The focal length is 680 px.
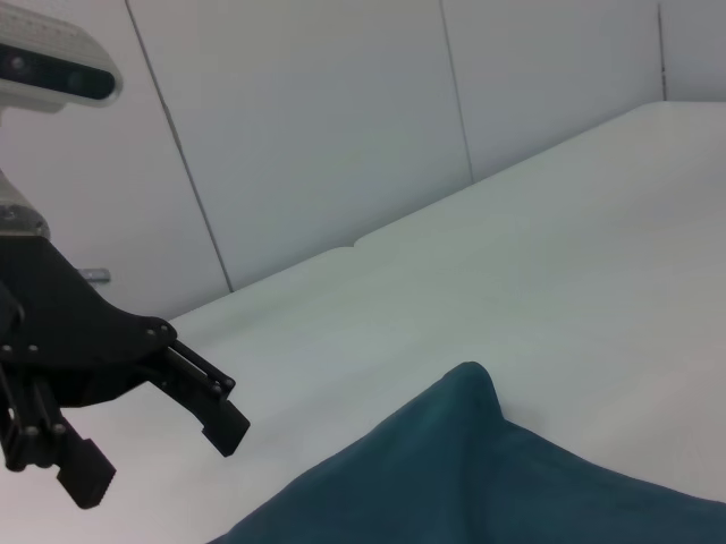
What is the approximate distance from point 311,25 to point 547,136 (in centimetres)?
40.5

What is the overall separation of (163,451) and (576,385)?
1.069ft

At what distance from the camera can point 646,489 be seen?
15.30 inches

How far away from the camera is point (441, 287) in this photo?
0.696m

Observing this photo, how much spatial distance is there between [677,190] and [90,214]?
64.8 centimetres

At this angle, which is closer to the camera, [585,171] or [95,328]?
[95,328]

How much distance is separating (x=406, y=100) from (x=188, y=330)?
408mm

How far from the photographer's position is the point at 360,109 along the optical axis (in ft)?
2.884

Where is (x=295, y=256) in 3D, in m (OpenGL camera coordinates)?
(-0.097, 0.024, -0.891)

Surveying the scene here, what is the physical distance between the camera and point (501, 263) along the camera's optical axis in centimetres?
70.9

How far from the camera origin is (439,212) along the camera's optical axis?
90.0cm

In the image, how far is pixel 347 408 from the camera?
0.538m

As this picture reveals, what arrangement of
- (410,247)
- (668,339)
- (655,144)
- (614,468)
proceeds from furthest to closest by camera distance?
(655,144)
(410,247)
(668,339)
(614,468)

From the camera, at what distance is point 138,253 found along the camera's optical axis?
800 millimetres

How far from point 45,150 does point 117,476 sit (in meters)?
0.371

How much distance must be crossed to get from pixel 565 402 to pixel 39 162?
1.904 ft

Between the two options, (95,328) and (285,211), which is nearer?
(95,328)

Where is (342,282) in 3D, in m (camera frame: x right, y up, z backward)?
(-0.032, -0.009, -0.775)

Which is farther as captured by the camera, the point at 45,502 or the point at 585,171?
the point at 585,171

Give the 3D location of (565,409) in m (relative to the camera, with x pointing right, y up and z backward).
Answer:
(0.133, -0.092, -0.469)

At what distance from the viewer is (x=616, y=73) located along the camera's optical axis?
105.9 centimetres

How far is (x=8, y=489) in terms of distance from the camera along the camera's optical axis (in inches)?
22.36

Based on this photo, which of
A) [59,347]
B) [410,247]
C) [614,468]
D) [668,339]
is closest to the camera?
[59,347]
